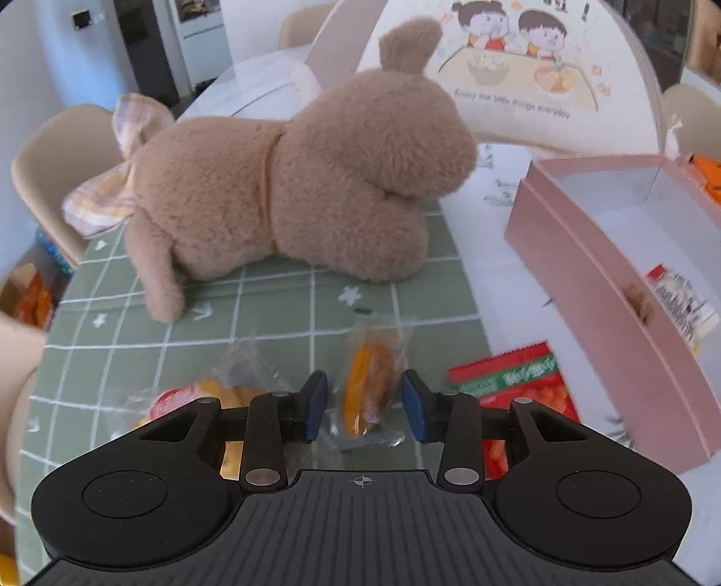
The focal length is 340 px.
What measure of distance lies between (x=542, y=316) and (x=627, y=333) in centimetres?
6.0

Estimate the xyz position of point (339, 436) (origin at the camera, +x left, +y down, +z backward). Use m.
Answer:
(0.010, 0.066, -0.151)

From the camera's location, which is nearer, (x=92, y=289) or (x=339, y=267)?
(x=339, y=267)

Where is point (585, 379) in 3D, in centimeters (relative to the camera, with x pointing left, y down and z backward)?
(-12.8, 4.7, -15.7)

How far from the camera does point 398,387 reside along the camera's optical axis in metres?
0.152

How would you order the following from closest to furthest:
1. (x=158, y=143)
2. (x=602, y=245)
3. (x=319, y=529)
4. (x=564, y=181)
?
(x=319, y=529)
(x=602, y=245)
(x=158, y=143)
(x=564, y=181)

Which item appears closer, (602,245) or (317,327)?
(602,245)

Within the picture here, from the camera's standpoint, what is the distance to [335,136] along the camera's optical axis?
15.5cm

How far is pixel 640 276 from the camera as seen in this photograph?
116 mm

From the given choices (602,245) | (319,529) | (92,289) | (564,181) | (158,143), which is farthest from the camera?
(92,289)

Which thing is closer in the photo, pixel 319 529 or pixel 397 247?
pixel 319 529

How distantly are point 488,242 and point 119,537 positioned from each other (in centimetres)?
24.3

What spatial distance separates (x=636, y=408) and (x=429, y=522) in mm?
156

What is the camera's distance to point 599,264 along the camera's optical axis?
14.2 cm

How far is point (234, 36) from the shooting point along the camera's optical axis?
1.168 m

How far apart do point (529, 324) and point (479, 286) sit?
0.040m

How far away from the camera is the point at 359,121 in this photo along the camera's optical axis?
5.94 inches

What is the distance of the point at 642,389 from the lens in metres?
0.121

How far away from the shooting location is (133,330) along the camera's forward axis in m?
0.196

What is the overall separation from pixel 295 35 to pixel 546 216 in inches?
43.36

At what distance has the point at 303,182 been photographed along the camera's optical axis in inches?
6.42

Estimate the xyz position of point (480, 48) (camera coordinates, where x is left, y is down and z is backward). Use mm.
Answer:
(-117, -244, -249)

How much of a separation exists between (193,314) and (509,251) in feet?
0.713
